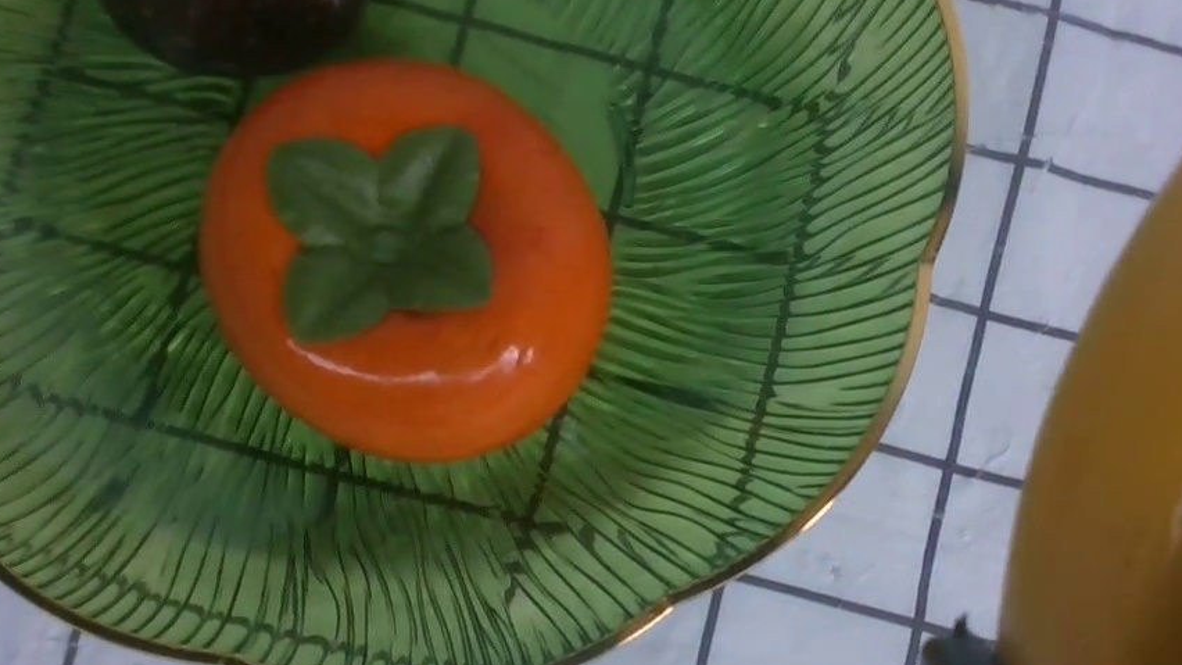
For the round orange persimmon located at (427,390), the width is 8.9 cm.
